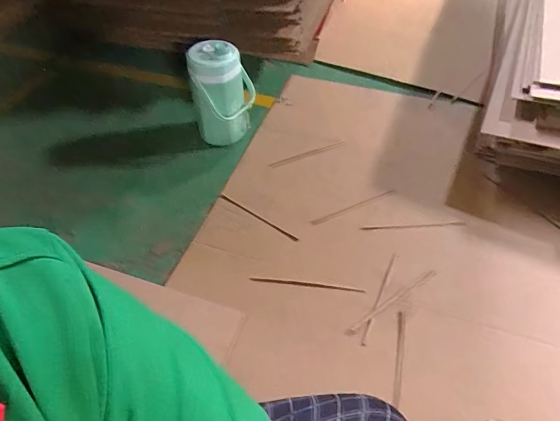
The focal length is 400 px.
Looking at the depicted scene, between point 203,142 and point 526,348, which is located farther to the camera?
point 203,142

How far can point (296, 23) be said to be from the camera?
123.1cm

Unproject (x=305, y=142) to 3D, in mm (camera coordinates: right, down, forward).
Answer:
(72, -192, 1150)

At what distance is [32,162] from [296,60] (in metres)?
0.91

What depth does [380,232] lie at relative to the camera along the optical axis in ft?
3.11

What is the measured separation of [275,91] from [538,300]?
3.610 ft

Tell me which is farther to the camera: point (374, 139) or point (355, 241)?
point (374, 139)

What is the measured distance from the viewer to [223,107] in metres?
1.07

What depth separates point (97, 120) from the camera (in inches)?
52.29

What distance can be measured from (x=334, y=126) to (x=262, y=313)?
741mm

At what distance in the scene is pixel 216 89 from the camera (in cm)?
103.6

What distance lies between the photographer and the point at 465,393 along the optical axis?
28.24 inches

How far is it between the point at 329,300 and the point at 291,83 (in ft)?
2.68

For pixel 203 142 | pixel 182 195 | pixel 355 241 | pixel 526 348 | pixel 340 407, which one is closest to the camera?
pixel 340 407

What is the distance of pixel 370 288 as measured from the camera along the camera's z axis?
0.84 meters

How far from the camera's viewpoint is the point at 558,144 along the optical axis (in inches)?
38.03

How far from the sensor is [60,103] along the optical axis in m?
1.40

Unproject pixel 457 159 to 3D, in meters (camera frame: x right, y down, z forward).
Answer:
(0.505, -0.146, 1.150)

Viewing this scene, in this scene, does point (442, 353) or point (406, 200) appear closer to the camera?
point (442, 353)

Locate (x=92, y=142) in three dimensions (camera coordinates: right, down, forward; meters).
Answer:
(-0.537, -0.193, 1.159)

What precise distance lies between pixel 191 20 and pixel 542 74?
960mm

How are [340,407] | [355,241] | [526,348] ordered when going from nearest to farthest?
[340,407] → [526,348] → [355,241]

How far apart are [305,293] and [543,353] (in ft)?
1.49
